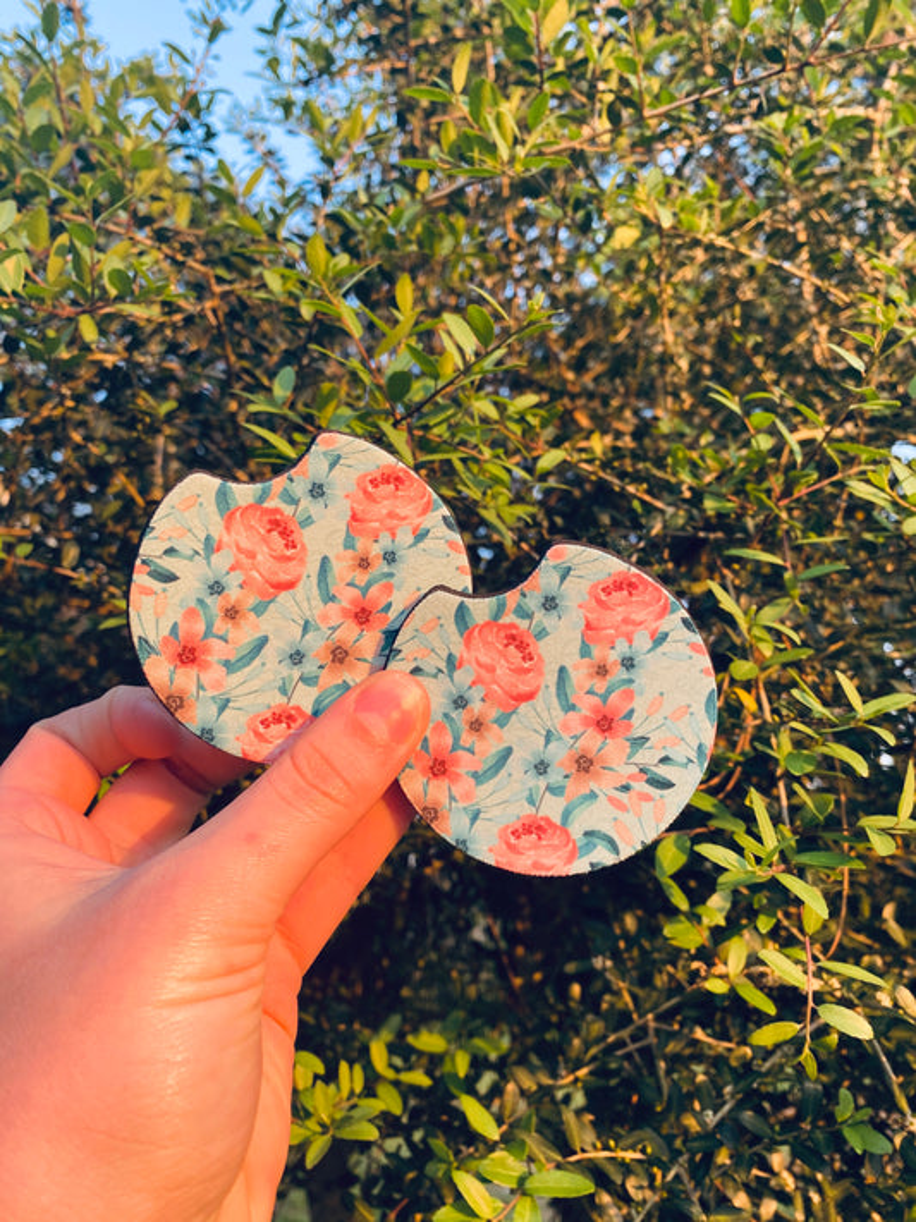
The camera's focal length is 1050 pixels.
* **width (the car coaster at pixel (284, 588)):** 69 millimeters
